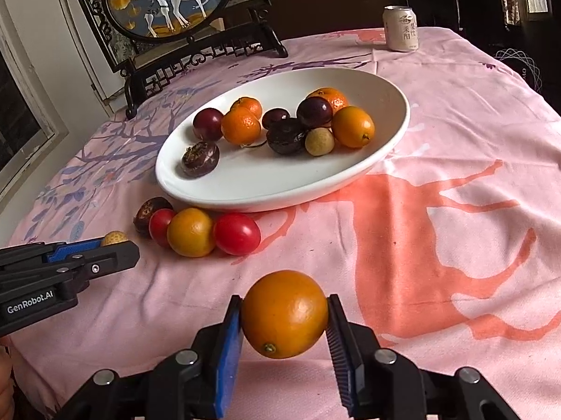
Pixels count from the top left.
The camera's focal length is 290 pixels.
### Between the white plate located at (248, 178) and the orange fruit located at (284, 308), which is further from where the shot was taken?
The white plate.

